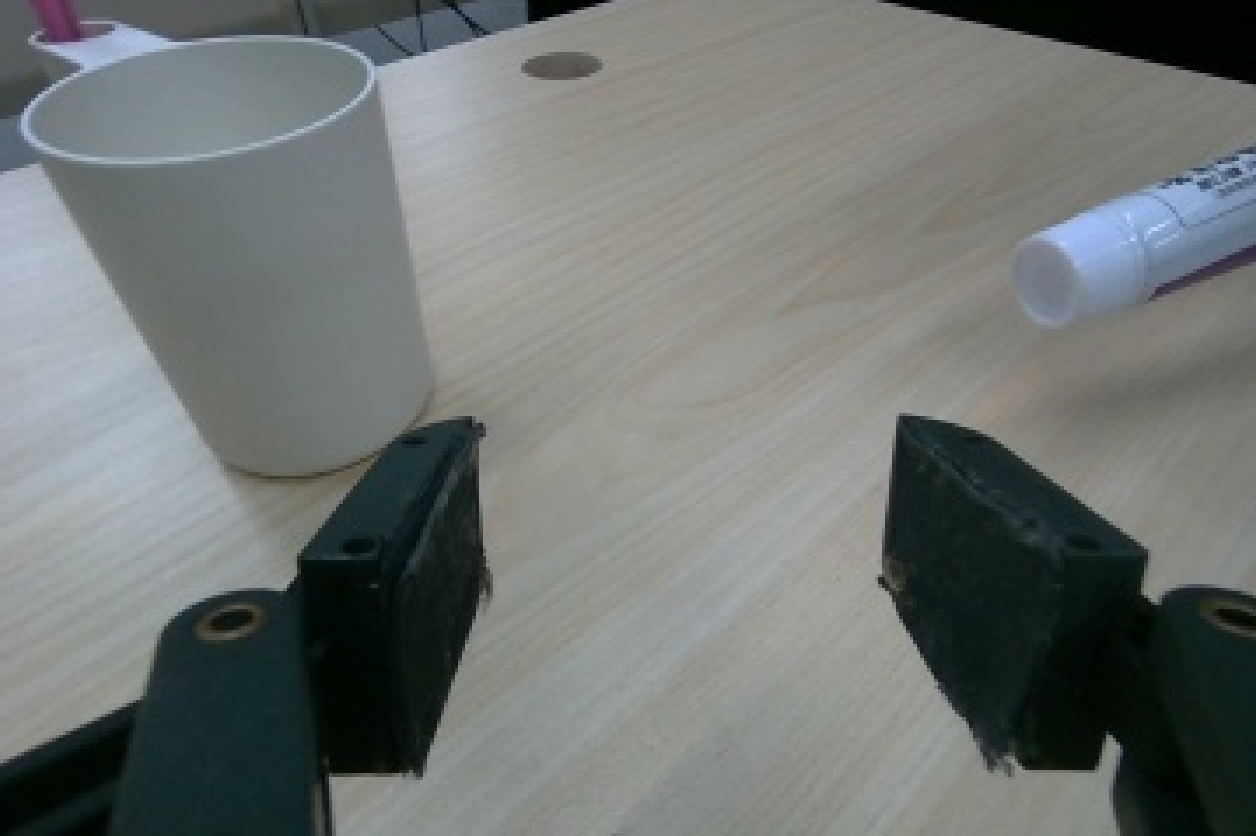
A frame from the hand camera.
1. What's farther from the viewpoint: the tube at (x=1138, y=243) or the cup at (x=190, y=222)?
The tube.
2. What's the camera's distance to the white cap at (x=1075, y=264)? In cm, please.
Looks like 19.9 centimetres.
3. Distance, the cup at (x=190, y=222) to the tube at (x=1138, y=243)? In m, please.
Looks like 0.229 metres.
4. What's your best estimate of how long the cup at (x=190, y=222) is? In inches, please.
Looks like 4.5 inches.
